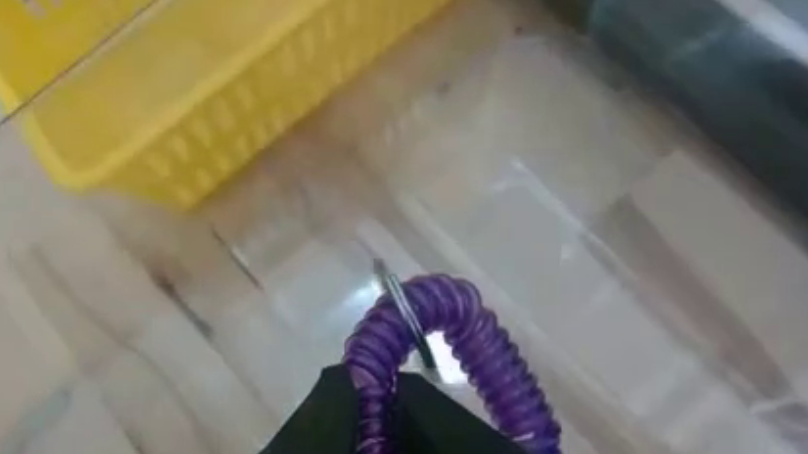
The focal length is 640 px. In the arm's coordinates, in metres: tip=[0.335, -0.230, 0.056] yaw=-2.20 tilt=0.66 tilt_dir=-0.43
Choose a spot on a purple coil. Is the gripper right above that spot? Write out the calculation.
Purple coil: pixel (382, 359)
Where the gripper would land: (388, 424)
Offset right in the image ≈ 0.001 m
Offset up in the image ≈ 0.005 m
Image right, in the arm's axes = (cos(yaw), sin(yaw)) = (cos(-2.20), sin(-2.20)) = (-0.589, -0.808)
Image up, in the arm's axes = (-sin(yaw), cos(yaw)) = (0.808, -0.589)
Move = offset right · image right + offset up · image up = 0.001 · (-0.589, -0.808) + 0.005 · (0.808, -0.589) = (0.003, -0.004) m
Target = tip + move = (0.335, -0.230) + (0.003, -0.004) = (0.338, -0.234) m
Length of the move = √(0.003² + (-0.004)²) = 0.005 m
Lined up (within 0.02 m)? 0.005 < 0.02, so yes
